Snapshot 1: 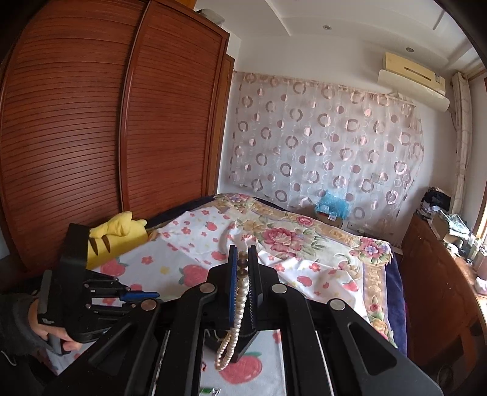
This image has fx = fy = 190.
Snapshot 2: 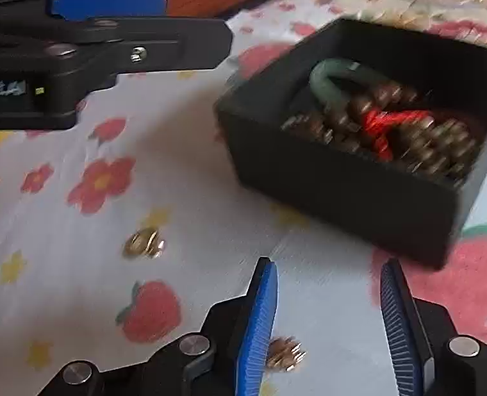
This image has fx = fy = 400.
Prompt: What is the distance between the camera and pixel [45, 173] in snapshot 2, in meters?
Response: 0.30

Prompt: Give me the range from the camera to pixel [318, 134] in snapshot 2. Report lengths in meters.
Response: 0.21

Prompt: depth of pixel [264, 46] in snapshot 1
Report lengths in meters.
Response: 1.73

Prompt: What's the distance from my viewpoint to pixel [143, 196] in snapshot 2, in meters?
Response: 0.25

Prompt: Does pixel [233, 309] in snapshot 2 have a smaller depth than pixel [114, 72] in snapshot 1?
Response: Yep

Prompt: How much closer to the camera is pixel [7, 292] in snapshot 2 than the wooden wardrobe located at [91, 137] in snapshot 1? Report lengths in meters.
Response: 0.41

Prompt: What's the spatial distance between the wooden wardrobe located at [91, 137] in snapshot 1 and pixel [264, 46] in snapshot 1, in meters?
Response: 2.26

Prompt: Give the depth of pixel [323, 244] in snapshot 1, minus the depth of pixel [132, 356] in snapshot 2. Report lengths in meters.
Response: 0.97

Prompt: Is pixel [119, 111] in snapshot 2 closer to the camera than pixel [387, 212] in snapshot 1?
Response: Yep

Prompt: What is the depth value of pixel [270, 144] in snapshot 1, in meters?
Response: 2.09

